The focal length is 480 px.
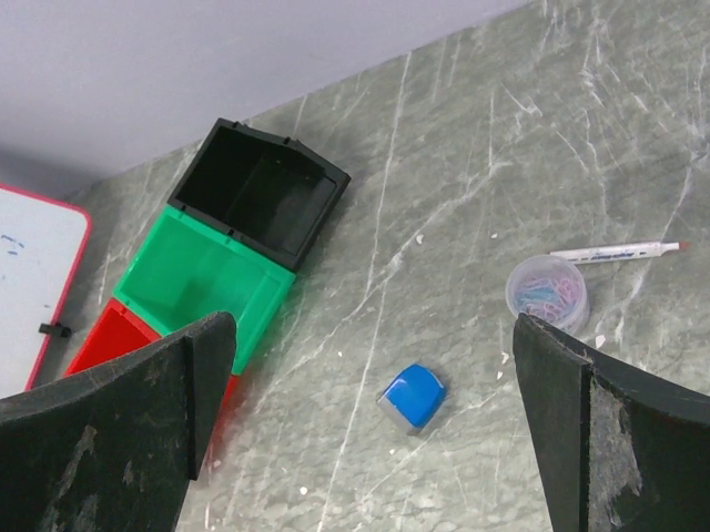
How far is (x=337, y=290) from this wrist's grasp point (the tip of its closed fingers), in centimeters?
36.8

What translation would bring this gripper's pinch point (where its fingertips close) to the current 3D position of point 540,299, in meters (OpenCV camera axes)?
(0.139, 0.008, 0.214)

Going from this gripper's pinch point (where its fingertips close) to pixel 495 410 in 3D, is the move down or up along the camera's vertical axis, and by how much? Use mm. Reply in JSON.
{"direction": "down", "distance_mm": 104}

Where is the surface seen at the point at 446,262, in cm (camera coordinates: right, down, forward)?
(9.0, -0.4, 46.6)

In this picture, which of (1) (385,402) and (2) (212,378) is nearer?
(2) (212,378)

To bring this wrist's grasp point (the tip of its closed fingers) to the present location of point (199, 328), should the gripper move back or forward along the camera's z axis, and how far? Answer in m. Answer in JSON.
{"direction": "back", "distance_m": 0.018}

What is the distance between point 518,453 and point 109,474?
35.8 cm

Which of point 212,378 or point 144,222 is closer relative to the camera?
point 212,378

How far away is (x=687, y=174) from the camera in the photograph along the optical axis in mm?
384

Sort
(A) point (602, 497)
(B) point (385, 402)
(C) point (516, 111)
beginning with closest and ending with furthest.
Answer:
(A) point (602, 497) < (B) point (385, 402) < (C) point (516, 111)

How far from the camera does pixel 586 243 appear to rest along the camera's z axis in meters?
0.41

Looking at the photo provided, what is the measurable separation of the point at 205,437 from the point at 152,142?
70.3 cm

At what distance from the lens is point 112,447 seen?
0.291 feet

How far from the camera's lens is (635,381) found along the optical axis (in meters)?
0.08

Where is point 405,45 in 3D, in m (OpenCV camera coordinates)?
(0.062, -0.268, 0.579)

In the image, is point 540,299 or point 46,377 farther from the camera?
point 46,377

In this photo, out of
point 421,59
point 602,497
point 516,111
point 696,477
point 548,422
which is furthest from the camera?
point 421,59

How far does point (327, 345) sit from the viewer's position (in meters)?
0.50

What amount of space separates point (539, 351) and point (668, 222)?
343 mm

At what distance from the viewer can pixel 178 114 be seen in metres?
0.69

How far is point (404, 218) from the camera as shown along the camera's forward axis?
506 millimetres

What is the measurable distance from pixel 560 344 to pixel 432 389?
318 millimetres

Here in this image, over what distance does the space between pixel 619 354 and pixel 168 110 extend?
0.63 m

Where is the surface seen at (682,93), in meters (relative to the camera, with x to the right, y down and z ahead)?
(0.295, -0.155, 0.407)

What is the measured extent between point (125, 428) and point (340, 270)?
17.01 inches

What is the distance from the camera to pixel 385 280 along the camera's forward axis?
0.49 meters

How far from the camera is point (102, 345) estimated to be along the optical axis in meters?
0.57
